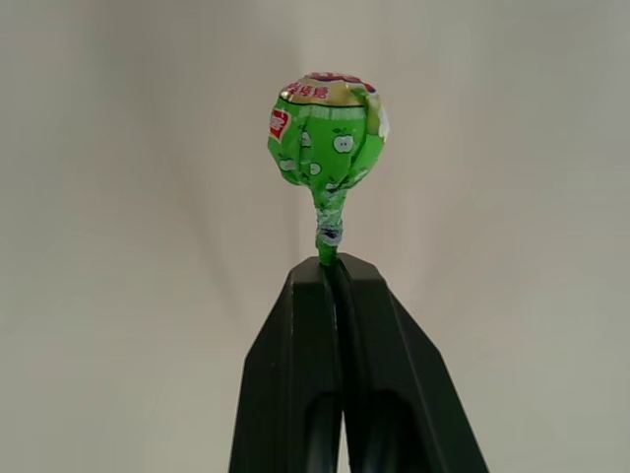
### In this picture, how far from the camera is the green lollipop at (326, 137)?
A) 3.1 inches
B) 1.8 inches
A

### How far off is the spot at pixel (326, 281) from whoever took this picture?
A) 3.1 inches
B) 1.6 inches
A

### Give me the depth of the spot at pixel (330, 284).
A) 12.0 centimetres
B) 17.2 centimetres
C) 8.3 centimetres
C

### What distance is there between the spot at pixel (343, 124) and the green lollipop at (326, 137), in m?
0.004 metres.

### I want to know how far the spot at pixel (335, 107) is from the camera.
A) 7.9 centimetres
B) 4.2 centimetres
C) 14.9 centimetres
A

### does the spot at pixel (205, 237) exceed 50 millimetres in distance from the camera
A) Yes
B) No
A

